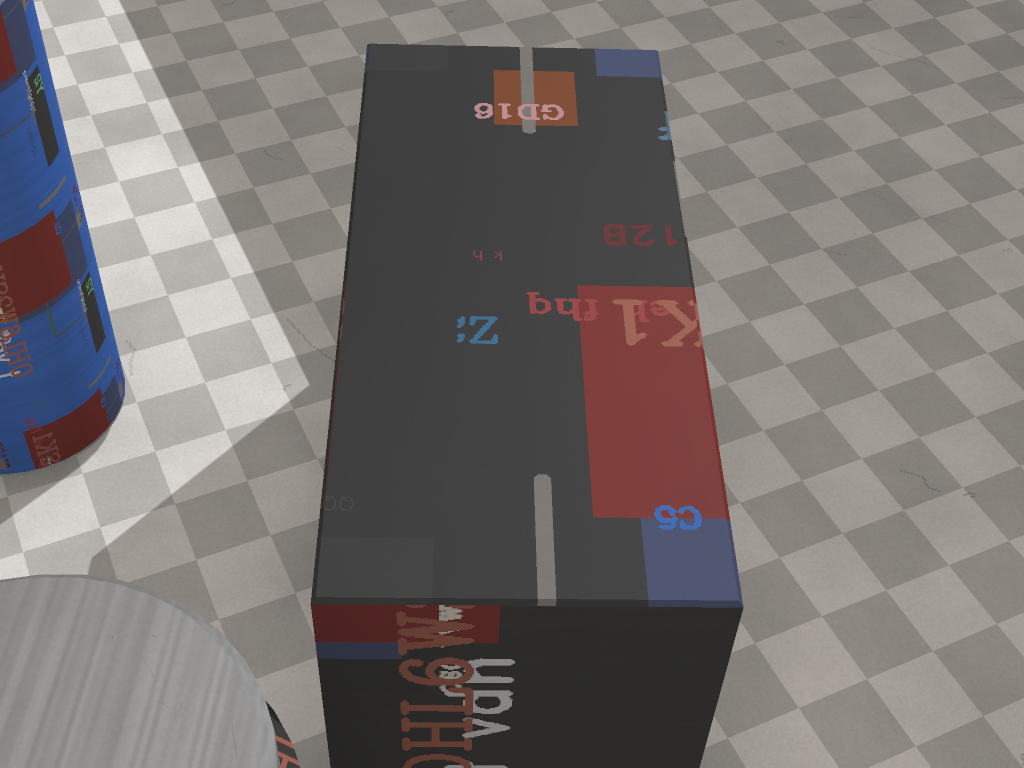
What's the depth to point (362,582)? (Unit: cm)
22.4 centimetres.
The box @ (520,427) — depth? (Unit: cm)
24.8 centimetres.
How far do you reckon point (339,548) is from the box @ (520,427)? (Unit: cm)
4.0 centimetres.
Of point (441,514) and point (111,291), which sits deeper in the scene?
Point (111,291).
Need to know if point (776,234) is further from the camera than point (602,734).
Yes.
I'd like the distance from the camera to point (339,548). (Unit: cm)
22.8 centimetres.
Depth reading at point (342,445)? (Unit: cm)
24.3 centimetres.
